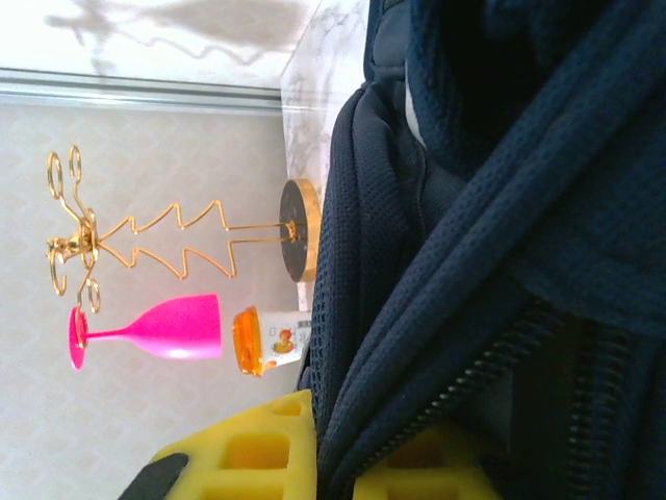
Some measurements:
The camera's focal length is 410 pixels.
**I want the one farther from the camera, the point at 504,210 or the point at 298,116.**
The point at 298,116.

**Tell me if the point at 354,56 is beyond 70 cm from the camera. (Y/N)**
N.

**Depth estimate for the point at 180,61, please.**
Roughly 61.9 cm.

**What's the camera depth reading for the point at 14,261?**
Roughly 60.3 cm.

